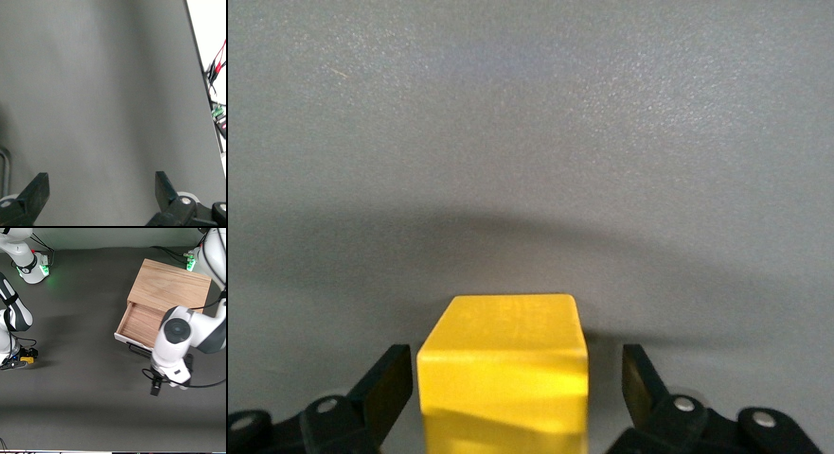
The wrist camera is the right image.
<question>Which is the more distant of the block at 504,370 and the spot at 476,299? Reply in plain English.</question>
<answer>The spot at 476,299, by depth.</answer>
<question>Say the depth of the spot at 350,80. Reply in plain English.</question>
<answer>Maybe 14.0cm.</answer>
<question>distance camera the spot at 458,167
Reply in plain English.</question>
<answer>Roughly 14.5cm.</answer>
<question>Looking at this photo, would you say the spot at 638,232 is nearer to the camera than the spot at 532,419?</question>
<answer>no</answer>
